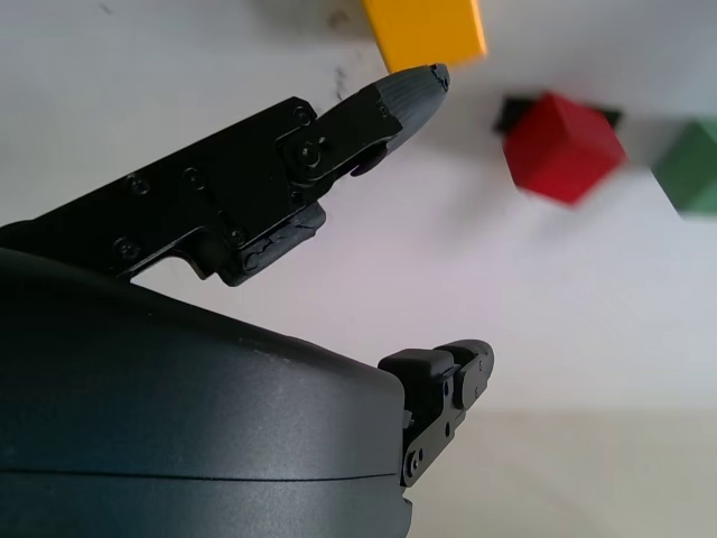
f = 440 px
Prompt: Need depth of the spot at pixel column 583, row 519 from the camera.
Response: 72.6 centimeters

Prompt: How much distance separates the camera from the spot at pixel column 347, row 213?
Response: 35.6 centimeters

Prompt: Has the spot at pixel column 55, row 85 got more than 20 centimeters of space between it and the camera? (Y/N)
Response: Y

